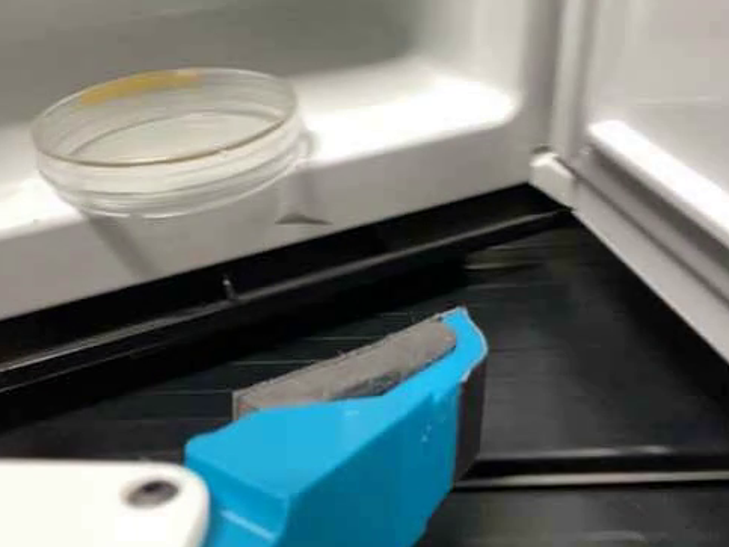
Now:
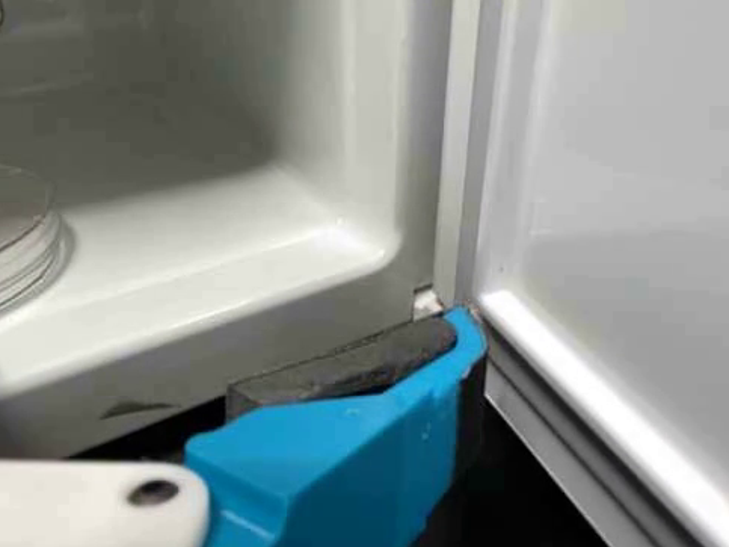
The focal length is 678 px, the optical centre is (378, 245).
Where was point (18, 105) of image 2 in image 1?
[195, 20]
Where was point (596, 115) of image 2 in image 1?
out of view
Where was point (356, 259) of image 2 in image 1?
[482, 118]
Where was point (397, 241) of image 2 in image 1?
[519, 102]
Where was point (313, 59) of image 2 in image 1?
out of view
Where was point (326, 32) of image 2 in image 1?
out of view
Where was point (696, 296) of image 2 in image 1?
out of view
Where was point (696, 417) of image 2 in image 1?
out of view
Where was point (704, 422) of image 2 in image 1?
out of view
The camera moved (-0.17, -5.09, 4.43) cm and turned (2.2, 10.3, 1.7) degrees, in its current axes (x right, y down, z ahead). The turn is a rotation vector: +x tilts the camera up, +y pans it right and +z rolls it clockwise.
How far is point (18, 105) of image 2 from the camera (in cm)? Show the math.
Match in image 1: (195, 20)
Lens distortion: small
With the camera's turn undone = (195, 20) rotated by (-2.2, -10.3, -1.7) degrees = (52, 42)
Parallax in y = 42 - 105 = -63 px
Pixels from centre = 42 - 245 = -203 px
Depth = (focal length × move down - pixels from centre × move ahead) / parallax = (678 × (-5.09) - (-203) × 4.43) / (-63) = (-3451.02 - (-899.29)) / (-63) = -2551.73 / (-63) = 40.5 cm
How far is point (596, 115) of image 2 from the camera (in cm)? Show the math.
Match in image 1: out of view, so can't triangulate
Estimated depth ≈ 17.1 cm
